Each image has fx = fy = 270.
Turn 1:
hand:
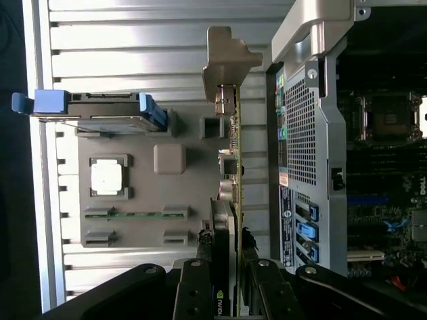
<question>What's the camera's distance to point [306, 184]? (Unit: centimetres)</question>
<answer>28.4 cm.</answer>
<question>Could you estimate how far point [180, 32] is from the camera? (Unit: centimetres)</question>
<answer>39.1 cm.</answer>
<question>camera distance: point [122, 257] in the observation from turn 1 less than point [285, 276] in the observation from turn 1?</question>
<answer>No.</answer>
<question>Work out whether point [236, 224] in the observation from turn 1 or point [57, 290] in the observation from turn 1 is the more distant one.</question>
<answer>Point [57, 290] in the observation from turn 1.</answer>
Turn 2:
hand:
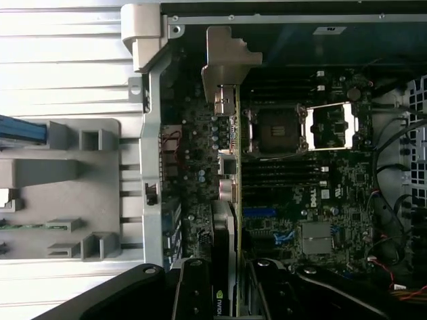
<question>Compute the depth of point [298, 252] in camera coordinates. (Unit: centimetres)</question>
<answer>38.9 cm.</answer>
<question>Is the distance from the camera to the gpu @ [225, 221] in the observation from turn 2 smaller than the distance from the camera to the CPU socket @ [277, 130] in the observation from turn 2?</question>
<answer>Yes.</answer>
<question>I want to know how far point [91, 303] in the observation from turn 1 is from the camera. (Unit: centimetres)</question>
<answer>7.8 cm.</answer>
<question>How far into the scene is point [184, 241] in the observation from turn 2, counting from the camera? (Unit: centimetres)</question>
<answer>38.4 cm.</answer>
